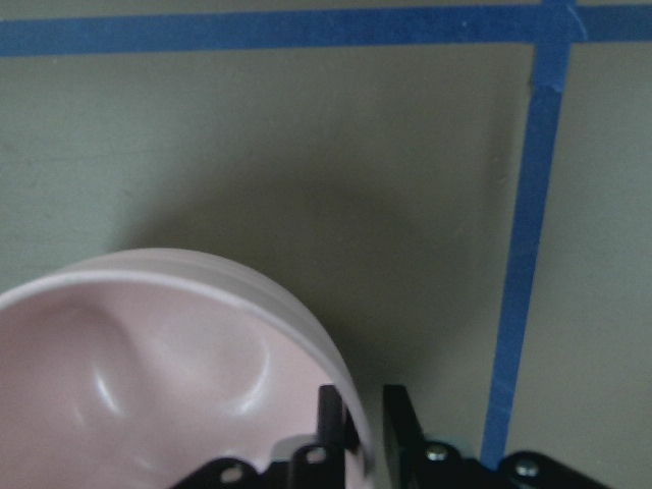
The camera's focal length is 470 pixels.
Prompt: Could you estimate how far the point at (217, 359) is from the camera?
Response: ~17.7 cm

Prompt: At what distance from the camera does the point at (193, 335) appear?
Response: ~17.2 cm

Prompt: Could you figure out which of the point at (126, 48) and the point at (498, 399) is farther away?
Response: the point at (498, 399)

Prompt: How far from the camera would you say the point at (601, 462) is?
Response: ~19.6 cm

